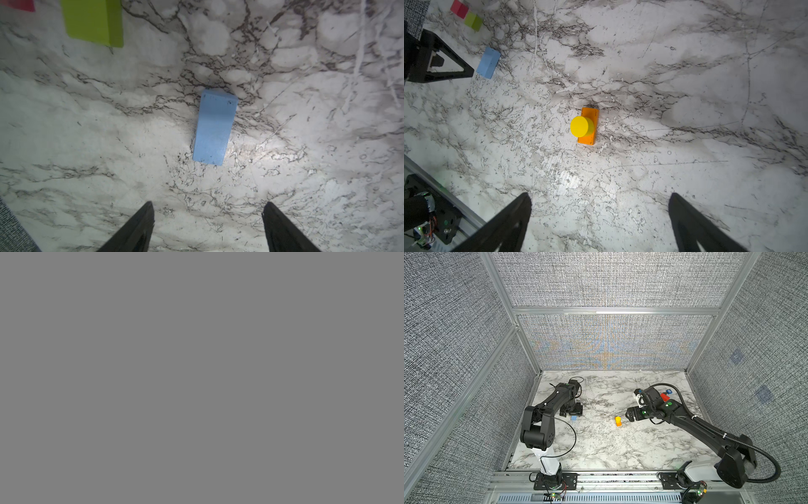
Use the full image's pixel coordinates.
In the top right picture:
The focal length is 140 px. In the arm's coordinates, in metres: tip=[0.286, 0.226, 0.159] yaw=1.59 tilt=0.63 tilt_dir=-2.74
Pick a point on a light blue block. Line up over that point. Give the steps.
Light blue block: at (488, 62)
Spot straight below the gripper: (621, 163)
Error right in the picture: about -0.281 m
Error up in the picture: about 0.192 m
Picture right, in the arm's axes = (cos(yaw), sin(yaw)) = (cos(1.59), sin(1.59)) = (-0.019, 1.000)
Picture up, in the arm's axes = (-sin(yaw), cos(yaw)) = (-1.000, -0.019)
Move = error right * picture right + error up * picture up = -0.281 * (-0.019, 1.000) + 0.192 * (-1.000, -0.019) = (-0.187, -0.285) m
Goal = tip + move = (0.286, 0.226) + (-0.187, -0.285) = (0.099, -0.059) m
Distance to move = sqrt((-0.187)^2 + (-0.285)^2) = 0.341 m
Already lined up (within 0.02 m)? 0.341 >= 0.02, so no
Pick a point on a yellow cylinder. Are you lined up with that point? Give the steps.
Yellow cylinder: at (581, 126)
Spot straight below the gripper: (621, 163)
Error right in the picture: about -0.053 m
Error up in the picture: about 0.056 m
Picture right, in the arm's axes = (cos(yaw), sin(yaw)) = (cos(1.59), sin(1.59)) = (-0.019, 1.000)
Picture up, in the arm's axes = (-sin(yaw), cos(yaw)) = (-1.000, -0.019)
Move = error right * picture right + error up * picture up = -0.053 * (-0.019, 1.000) + 0.056 * (-1.000, -0.019) = (-0.055, -0.054) m
Goal = tip + move = (0.286, 0.226) + (-0.055, -0.054) = (0.231, 0.172) m
Distance to move = sqrt((-0.055)^2 + (-0.054)^2) = 0.077 m
Lined up (within 0.02 m)? 0.077 >= 0.02, so no
